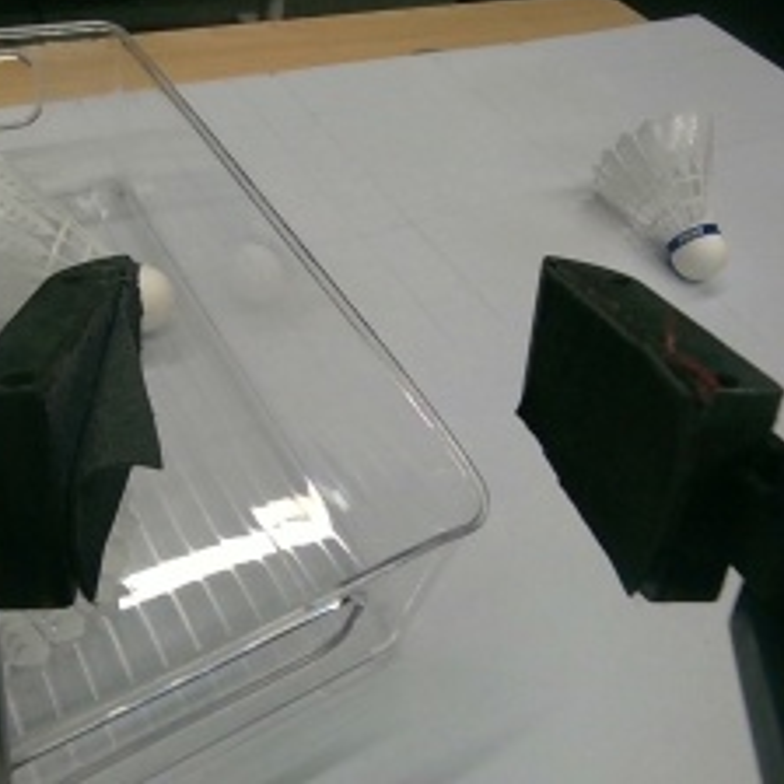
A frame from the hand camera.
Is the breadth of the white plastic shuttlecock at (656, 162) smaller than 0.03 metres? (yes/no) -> No
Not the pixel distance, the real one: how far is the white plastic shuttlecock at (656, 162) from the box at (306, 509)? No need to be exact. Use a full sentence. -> The box at (306, 509) lies at a distance from the white plastic shuttlecock at (656, 162) of about 0.26 metres.
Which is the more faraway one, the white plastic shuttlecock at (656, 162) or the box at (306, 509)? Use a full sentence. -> Checking the white plastic shuttlecock at (656, 162) against the box at (306, 509), the farther from the camera turns out to be the white plastic shuttlecock.
